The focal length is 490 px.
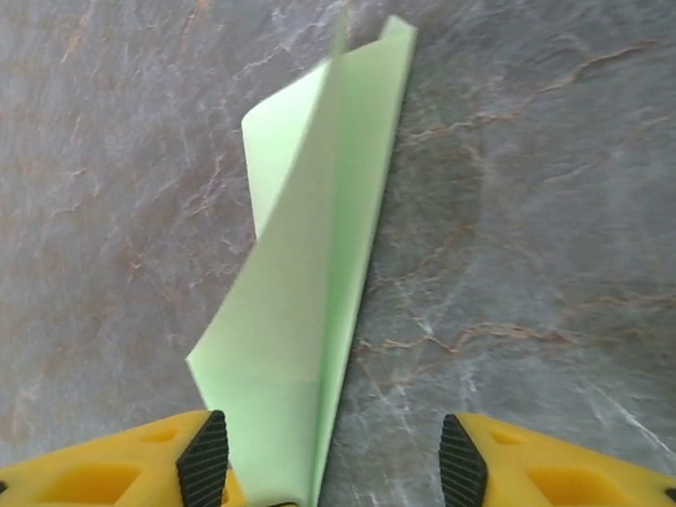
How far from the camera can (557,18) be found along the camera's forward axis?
0.109 metres

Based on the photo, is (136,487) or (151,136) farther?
(151,136)

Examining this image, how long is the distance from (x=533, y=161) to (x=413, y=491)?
102 mm

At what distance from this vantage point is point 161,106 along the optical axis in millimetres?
239

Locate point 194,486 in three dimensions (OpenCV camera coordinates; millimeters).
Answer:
(-22, 36, 76)

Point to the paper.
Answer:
(315, 267)

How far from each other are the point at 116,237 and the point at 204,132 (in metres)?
0.114

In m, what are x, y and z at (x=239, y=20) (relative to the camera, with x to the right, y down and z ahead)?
(-0.039, -0.092, 0.190)

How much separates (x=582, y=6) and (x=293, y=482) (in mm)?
162

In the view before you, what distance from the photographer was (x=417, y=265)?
14.1cm

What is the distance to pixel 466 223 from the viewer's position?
0.423 ft

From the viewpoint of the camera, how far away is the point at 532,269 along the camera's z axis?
0.387ft

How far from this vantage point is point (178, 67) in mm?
224

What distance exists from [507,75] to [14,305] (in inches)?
20.37

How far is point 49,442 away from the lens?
427 millimetres

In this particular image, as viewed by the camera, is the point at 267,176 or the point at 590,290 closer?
the point at 590,290

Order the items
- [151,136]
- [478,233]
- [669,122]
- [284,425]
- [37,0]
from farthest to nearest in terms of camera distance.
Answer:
[37,0] → [151,136] → [284,425] → [478,233] → [669,122]

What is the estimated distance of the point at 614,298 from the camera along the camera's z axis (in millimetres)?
106
